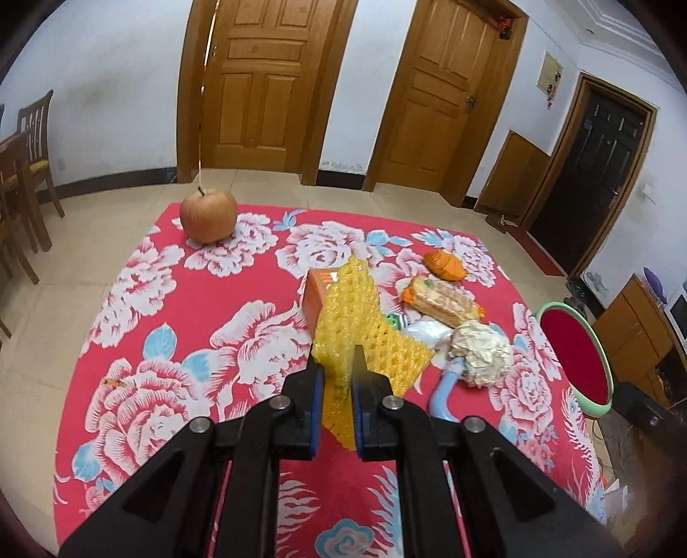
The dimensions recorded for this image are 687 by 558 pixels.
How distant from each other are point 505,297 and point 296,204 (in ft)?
4.554

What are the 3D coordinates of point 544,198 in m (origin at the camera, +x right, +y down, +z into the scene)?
(2.194, -0.910, 2.090)

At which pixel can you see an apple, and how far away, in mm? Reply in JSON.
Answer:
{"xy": [208, 215], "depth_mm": 254}

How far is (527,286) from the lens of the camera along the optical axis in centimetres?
148.6

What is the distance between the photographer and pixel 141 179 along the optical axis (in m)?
1.360

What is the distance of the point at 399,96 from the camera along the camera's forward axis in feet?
4.624

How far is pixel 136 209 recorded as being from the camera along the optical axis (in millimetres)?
1198

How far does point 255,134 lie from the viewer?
63.29 inches

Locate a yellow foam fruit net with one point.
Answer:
(359,326)

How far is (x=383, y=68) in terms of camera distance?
1.244 m

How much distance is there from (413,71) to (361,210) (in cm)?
119.3

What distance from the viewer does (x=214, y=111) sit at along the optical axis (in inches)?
55.92

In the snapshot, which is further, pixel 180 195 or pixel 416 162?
pixel 416 162

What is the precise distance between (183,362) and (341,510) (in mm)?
161

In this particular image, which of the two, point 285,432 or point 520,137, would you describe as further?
point 520,137

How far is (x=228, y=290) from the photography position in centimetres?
24.4

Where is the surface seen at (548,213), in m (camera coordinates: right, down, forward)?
(2.227, -0.754, 2.085)

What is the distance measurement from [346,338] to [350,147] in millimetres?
1804
